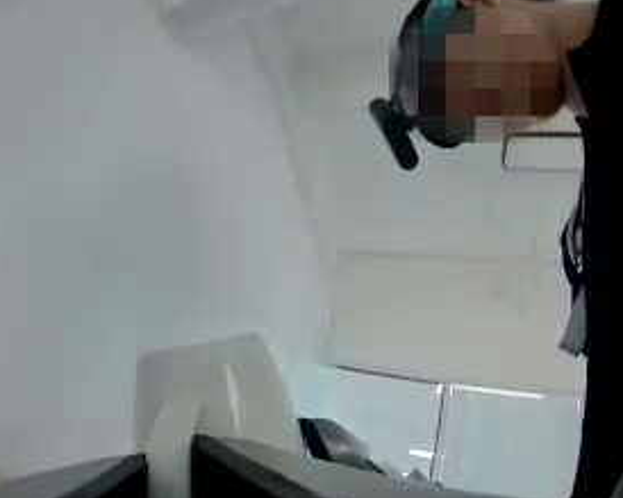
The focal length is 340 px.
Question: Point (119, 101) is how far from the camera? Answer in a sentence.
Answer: Along the camera's viewing axis, point (119, 101) is 0.67 meters out.

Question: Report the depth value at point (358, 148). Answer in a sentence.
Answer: From the lens, point (358, 148) is about 2.47 meters away.

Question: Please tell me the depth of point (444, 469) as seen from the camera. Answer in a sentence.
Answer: Point (444, 469) lies at roughly 2.63 meters from the camera.

